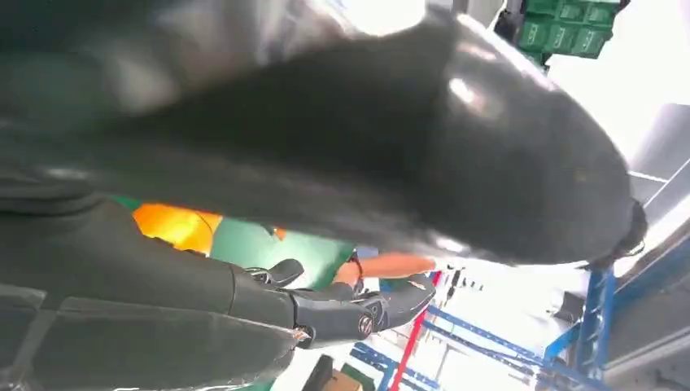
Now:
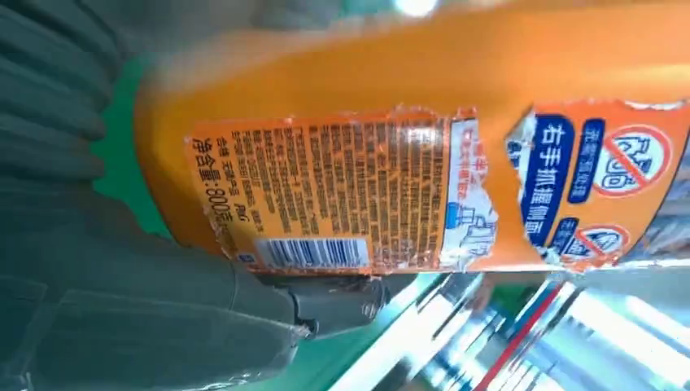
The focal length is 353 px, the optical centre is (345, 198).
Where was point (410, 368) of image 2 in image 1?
[334, 360]
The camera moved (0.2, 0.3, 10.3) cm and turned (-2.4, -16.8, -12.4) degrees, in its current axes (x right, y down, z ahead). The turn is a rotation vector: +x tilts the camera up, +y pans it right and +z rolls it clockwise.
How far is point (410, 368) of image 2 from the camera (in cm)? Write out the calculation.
Same point in image 1: (334, 360)
Lens distortion: small
Corrected for the turn = (334, 360) rotated by (2.4, 16.8, 12.4) degrees = (404, 351)
Parallax in y = 351 - 368 = -17 px
Pixels from centre = 351 - 198 = 153 px
Depth = (focal length * move down - pixels from centre * move ahead) / parallax = (353 * 0.3 - 153 * 10.3) / (-17) = (105.9 - 1575.9) / (-17) = -1470 / (-17) = 86.5 cm
